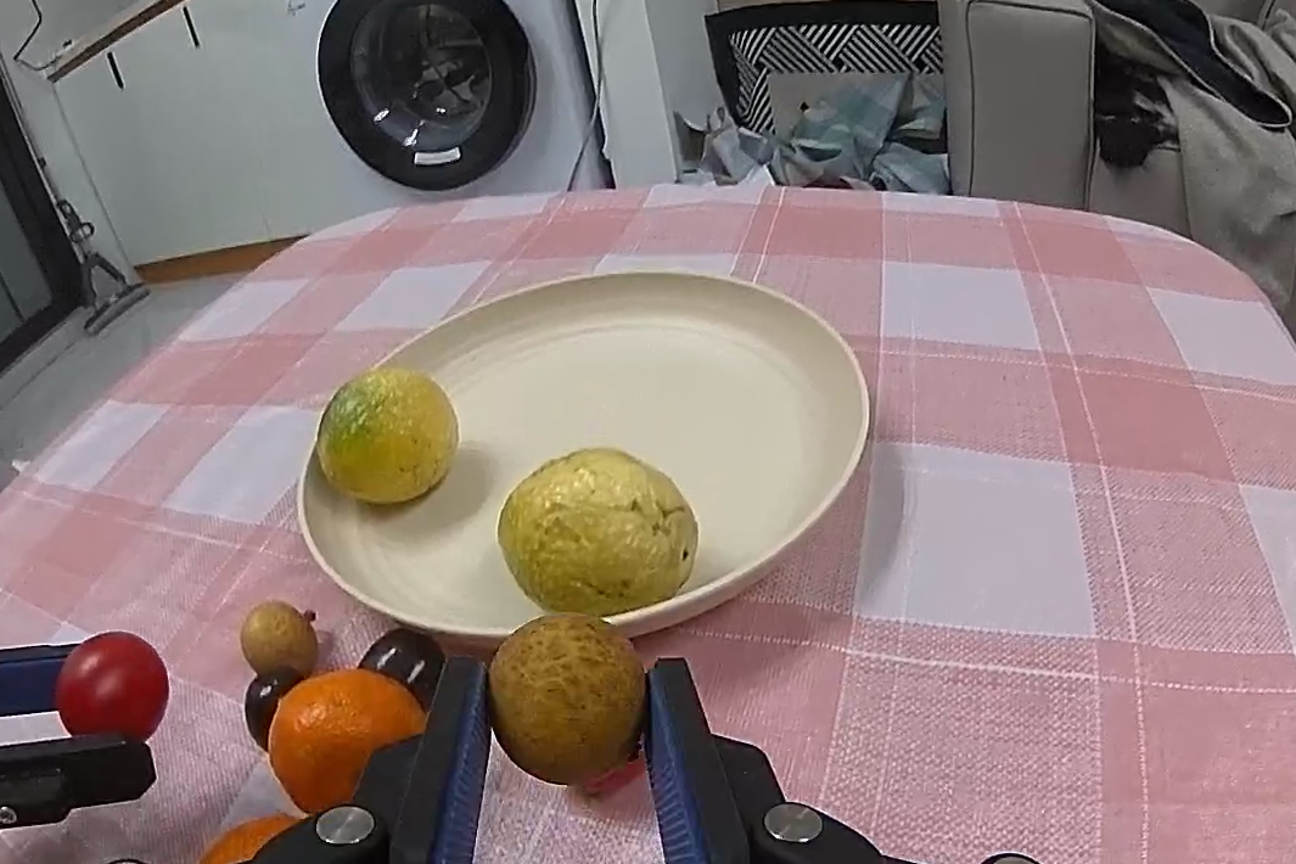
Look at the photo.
If you stood in front of the camera, facing it, which way, right or left, would you turn your head to look straight at the orange at <335, 717>?
A: right
B: left
Answer: A
Using pixel coordinates with the origin at the top-left corner, does the orange at <335, 717> have a smaller x value than the brown fruit at <565, 679>?
A: no
B: yes
Answer: B
Cutting the photo along a vertical line between the red tomato at <112, 684> and the brown fruit at <565, 679>, which half, left or right, would the red tomato at <112, 684> end up in?
A: right
B: left
Answer: B
